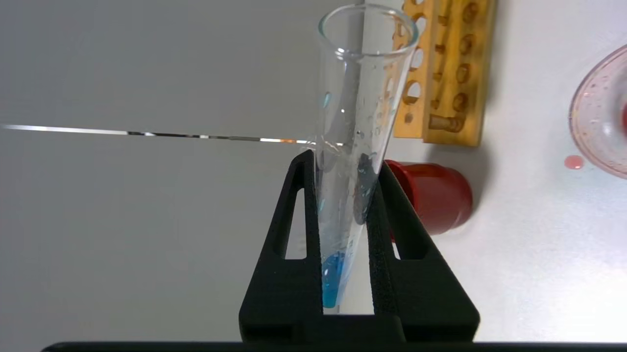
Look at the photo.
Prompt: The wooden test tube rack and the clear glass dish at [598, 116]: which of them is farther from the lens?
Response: wooden test tube rack

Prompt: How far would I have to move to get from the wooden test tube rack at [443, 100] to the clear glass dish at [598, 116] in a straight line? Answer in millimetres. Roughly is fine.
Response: 136

